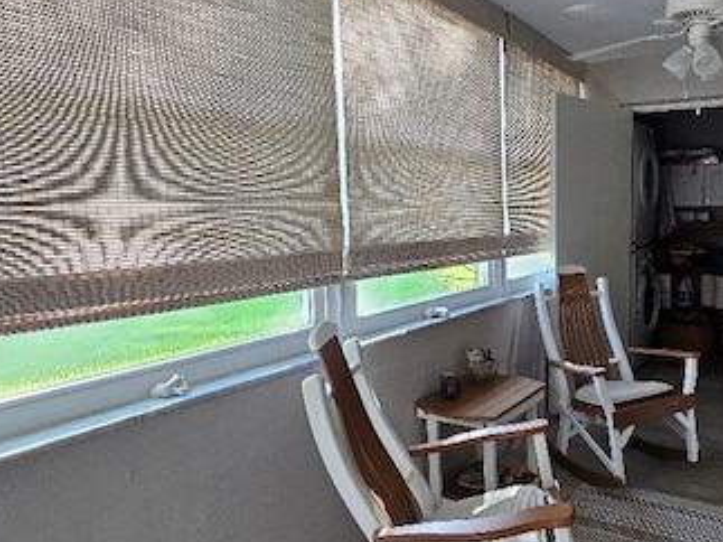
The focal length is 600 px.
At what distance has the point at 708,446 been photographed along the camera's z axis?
2.90 metres

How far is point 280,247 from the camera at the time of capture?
1.94 meters

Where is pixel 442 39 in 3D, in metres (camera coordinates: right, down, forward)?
(0.36, -1.02, 2.63)

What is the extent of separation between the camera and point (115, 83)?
158 centimetres

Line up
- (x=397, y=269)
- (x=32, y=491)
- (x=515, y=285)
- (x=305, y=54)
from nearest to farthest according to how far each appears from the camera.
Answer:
(x=32, y=491) → (x=305, y=54) → (x=397, y=269) → (x=515, y=285)

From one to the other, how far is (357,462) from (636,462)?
6.00 ft

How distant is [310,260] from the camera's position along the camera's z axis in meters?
2.03

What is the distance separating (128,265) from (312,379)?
0.51m

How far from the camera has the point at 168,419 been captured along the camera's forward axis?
1.70 m

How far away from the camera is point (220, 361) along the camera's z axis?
193cm

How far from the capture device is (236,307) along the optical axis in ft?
6.57

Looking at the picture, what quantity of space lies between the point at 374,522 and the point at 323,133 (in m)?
1.22

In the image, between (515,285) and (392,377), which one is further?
(515,285)

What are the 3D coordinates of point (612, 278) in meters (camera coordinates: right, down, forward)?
(1.61, 0.05, 3.62)

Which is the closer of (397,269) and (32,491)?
(32,491)

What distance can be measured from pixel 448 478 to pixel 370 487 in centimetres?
115

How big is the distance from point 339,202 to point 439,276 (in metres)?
0.89

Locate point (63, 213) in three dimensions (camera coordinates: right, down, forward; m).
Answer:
(-0.61, -0.12, 1.48)

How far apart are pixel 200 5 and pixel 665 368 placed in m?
4.08

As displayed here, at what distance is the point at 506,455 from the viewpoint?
3.07 meters

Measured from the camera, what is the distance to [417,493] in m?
1.87

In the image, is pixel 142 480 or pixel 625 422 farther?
pixel 625 422

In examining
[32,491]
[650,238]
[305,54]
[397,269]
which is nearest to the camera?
[32,491]
